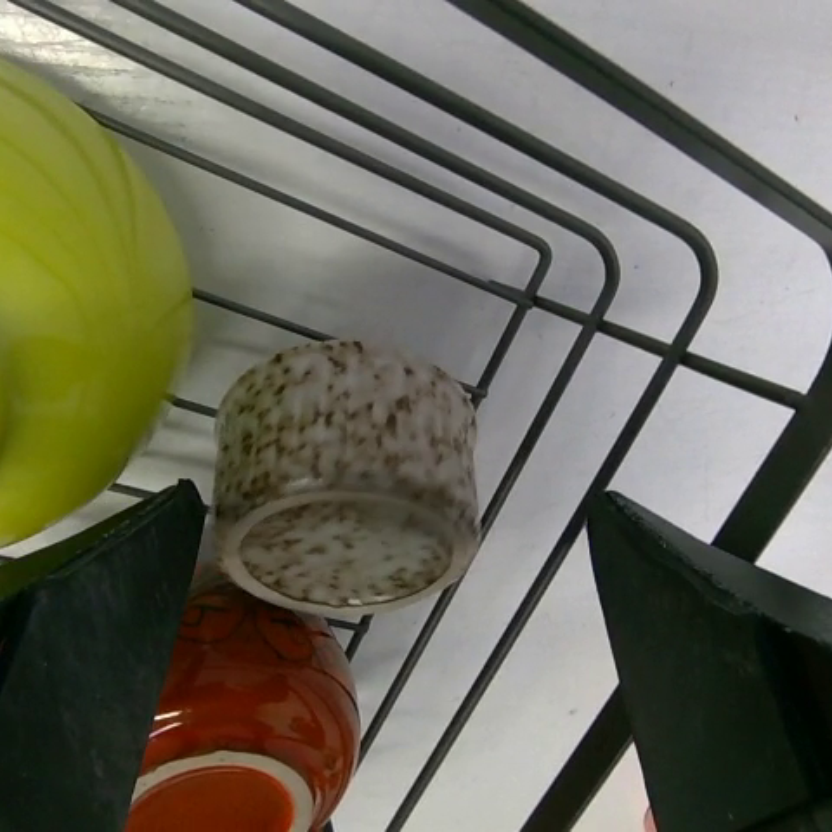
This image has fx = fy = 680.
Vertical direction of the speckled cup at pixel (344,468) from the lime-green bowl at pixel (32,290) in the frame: down
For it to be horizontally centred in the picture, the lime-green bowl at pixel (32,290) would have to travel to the right.
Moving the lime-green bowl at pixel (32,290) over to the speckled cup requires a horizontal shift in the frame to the right.
